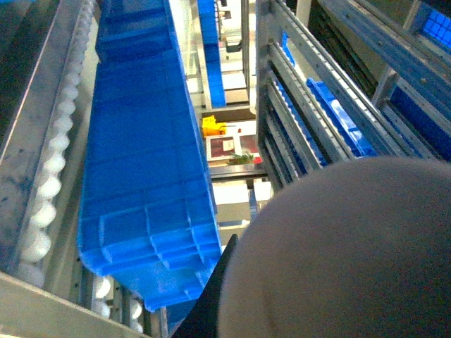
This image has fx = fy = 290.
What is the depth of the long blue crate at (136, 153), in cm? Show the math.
Physical span ≈ 16.3 cm
Edge pixels: (85, 162), (201, 144)
Apparent span = √((201 − 85)² + (162 − 144)²) = 117 px
Depth = focal length × physical span ÷ apparent span = 290 × 16.3 ÷ 117 = 40.4 cm
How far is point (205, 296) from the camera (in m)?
0.087
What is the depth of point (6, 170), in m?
0.279
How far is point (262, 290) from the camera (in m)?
0.072
